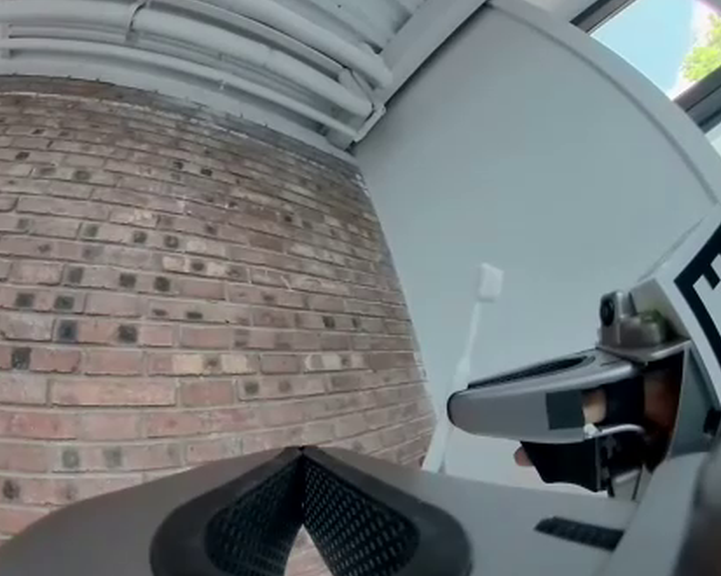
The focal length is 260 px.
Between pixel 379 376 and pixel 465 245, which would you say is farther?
pixel 465 245

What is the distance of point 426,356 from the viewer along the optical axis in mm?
984

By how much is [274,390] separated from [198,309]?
25.0cm

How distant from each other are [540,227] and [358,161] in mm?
974

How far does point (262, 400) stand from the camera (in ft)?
1.654

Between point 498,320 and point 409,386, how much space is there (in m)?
0.369

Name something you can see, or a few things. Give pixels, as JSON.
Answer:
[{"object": "toothbrush", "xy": [489, 283]}]

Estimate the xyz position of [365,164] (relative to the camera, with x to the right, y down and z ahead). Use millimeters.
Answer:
(44, -659, 1389)

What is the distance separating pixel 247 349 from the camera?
0.533 meters

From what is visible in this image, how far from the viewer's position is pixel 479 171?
99.6 cm

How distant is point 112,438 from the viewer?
27.1 cm

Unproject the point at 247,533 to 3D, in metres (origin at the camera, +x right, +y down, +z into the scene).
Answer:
(-0.029, 0.069, 0.050)

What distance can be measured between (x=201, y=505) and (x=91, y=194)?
74.9 cm

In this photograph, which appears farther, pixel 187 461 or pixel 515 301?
pixel 515 301

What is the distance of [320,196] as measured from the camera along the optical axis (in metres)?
1.024

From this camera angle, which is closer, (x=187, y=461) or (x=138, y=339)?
(x=187, y=461)

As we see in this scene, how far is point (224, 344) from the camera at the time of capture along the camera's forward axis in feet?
1.646

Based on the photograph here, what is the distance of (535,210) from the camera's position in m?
0.847
